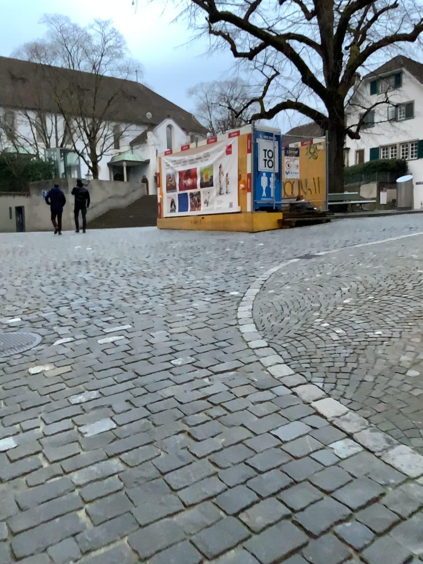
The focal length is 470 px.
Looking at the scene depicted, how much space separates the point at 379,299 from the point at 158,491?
336cm

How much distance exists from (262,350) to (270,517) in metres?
1.91

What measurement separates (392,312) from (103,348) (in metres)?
2.56

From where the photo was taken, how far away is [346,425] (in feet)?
8.36

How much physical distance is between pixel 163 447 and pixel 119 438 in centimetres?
26

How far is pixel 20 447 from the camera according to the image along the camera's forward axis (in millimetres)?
2395

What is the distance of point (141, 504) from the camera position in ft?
6.36

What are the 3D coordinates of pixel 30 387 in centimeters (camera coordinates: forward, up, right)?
(312, -74, -120)

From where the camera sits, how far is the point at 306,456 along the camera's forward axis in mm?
2291

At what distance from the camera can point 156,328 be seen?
4348mm

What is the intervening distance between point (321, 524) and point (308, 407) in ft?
3.15

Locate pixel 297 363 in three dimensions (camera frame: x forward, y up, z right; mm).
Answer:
(3410, -637, 631)

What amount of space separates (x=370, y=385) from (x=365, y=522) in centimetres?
119

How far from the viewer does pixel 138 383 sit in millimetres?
3148

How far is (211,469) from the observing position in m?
2.18

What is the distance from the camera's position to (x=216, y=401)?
114 inches

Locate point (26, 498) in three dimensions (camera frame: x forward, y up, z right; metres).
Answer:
(2.00, -0.94, -0.78)

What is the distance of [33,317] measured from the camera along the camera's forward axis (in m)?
4.73
